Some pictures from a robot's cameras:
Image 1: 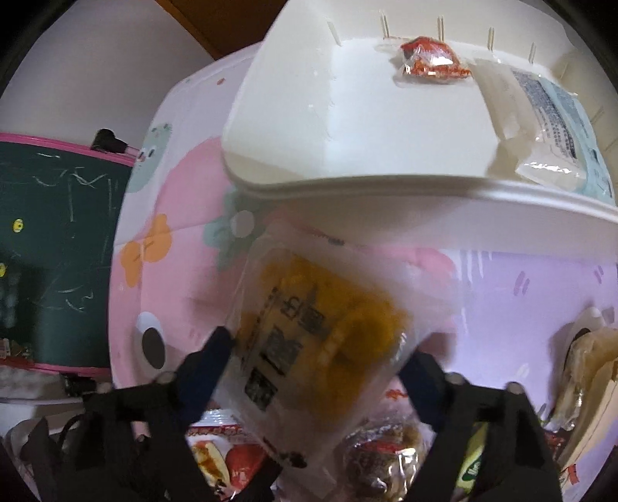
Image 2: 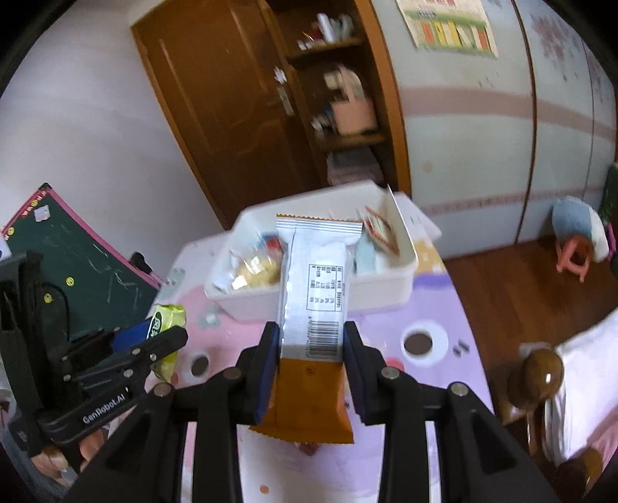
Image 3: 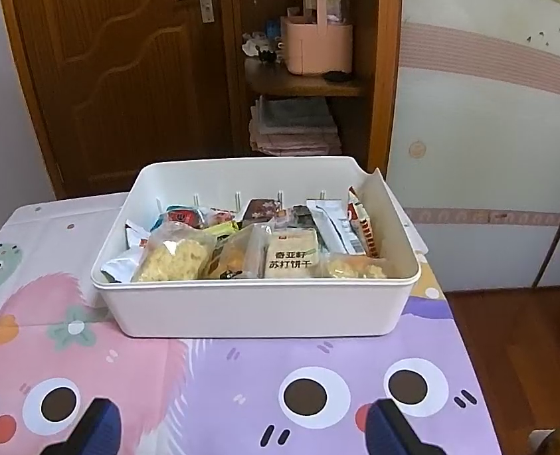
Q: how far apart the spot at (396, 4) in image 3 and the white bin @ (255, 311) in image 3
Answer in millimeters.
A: About 790 mm apart.
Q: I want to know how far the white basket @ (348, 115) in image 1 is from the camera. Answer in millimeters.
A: The depth is 151 mm.
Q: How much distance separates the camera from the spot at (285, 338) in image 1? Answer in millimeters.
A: About 86 mm.
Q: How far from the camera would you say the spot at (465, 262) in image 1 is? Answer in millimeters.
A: Roughly 113 mm from the viewpoint.
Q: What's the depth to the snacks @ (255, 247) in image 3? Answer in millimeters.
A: Maybe 427 mm.
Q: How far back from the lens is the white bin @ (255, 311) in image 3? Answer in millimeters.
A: Looks like 375 mm.
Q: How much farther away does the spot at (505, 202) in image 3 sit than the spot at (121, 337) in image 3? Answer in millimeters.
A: About 762 mm further away.
